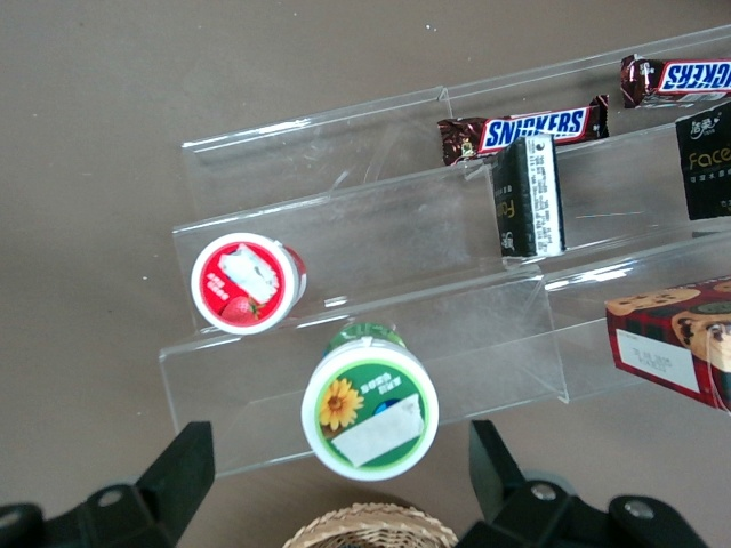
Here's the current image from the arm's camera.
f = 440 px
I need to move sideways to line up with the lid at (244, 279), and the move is 57 millimetres left.
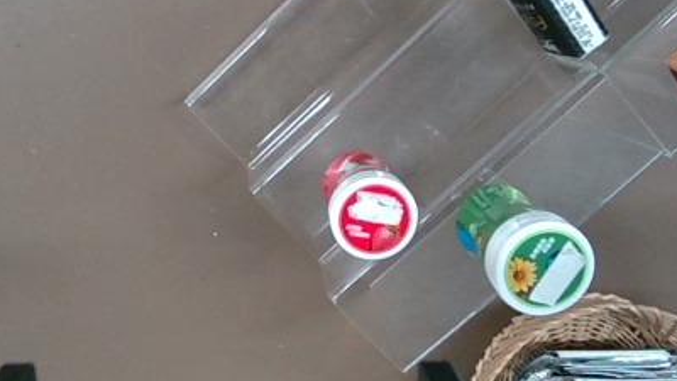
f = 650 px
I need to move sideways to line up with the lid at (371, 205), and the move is 70 millimetres right.
